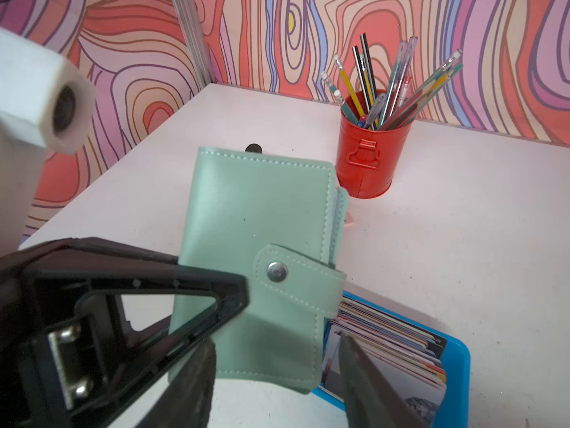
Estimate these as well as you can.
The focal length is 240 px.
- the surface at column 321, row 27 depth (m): 0.486
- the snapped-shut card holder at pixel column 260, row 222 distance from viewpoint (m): 0.113
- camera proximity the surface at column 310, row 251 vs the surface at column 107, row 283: surface at column 107, row 283
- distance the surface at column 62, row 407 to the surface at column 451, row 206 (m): 0.433
